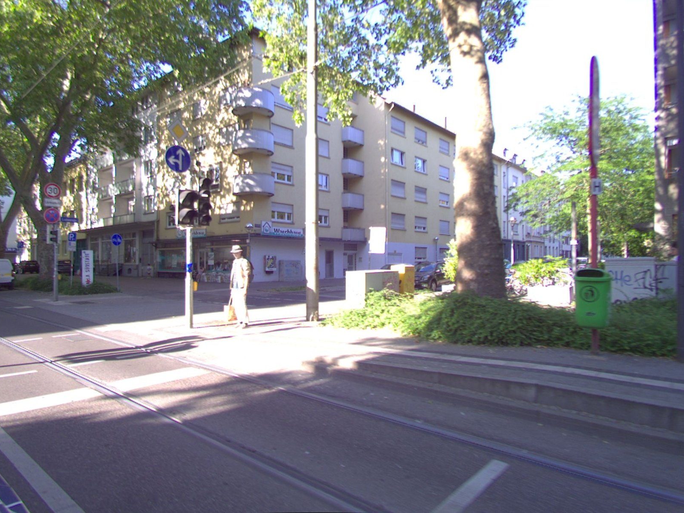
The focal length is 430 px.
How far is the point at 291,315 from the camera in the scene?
11639 millimetres

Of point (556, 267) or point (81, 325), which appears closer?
point (81, 325)

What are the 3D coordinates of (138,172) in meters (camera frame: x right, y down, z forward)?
(-18.53, -7.45, 37.89)

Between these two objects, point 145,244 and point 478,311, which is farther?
point 145,244

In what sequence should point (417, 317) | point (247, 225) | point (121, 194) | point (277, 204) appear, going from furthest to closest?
point (121, 194), point (277, 204), point (247, 225), point (417, 317)

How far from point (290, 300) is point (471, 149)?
1114 centimetres

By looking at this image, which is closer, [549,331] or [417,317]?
[549,331]

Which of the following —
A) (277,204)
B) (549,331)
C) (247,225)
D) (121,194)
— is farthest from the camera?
(121,194)

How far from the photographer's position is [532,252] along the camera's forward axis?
67.4 metres

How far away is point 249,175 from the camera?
88.5 ft

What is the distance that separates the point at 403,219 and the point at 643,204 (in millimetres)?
22852

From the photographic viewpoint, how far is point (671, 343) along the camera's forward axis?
5732 mm

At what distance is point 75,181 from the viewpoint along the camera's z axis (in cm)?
4774

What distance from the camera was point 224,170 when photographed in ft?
98.2

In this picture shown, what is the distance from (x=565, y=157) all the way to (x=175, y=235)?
3118 cm

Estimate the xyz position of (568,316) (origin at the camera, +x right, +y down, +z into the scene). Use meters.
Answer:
(3.40, 0.89, 6.65)

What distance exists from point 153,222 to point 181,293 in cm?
1842

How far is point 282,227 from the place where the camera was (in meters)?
30.2

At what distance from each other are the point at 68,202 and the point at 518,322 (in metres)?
56.0

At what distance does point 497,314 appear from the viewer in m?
6.59

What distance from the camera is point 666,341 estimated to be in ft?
18.9

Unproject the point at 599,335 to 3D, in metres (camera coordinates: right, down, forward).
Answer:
(3.25, 0.97, 5.61)

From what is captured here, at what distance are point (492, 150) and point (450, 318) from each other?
2.94 meters
